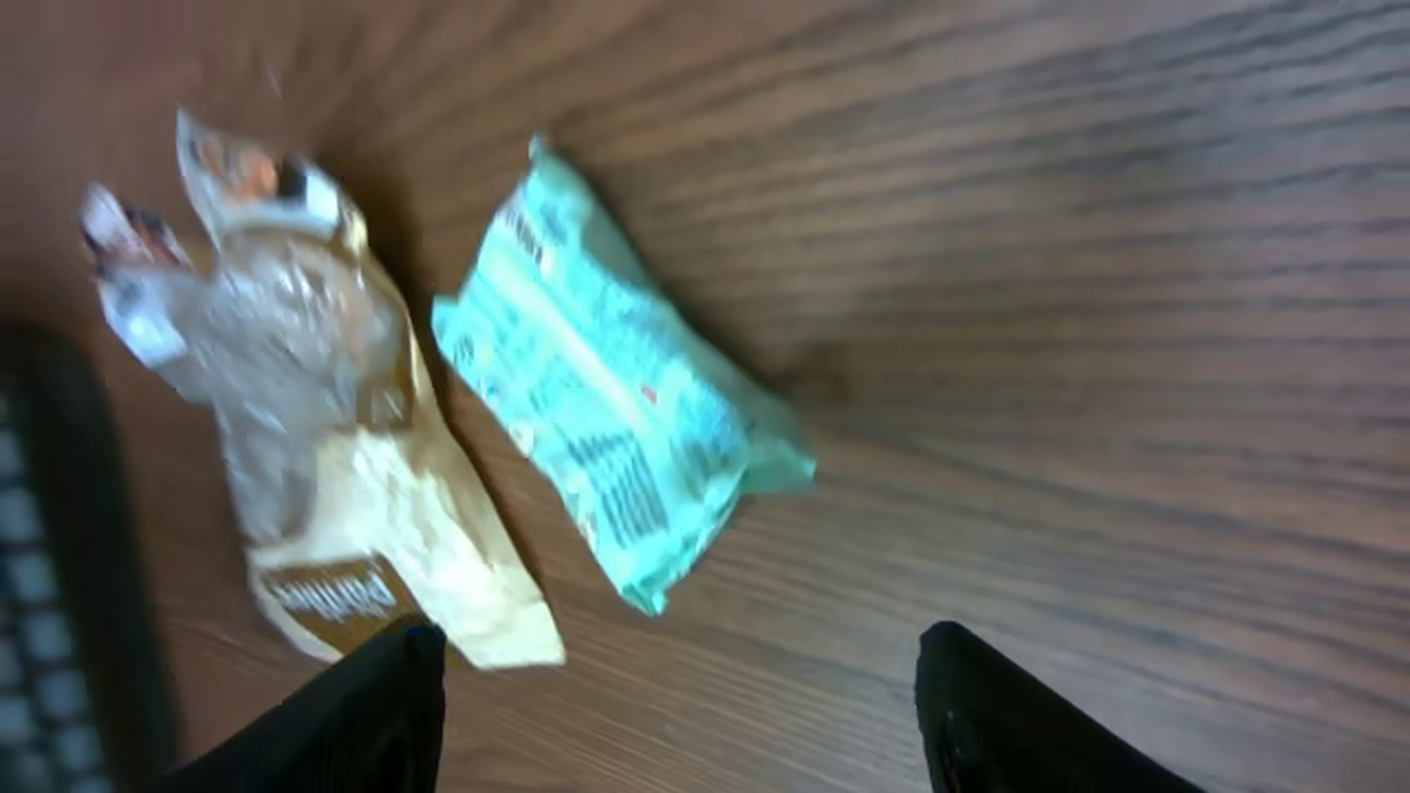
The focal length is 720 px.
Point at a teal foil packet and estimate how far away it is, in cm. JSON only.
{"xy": [648, 428], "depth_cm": 19.0}
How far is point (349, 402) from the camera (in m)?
0.24
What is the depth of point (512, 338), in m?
0.20
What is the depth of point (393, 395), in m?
0.25
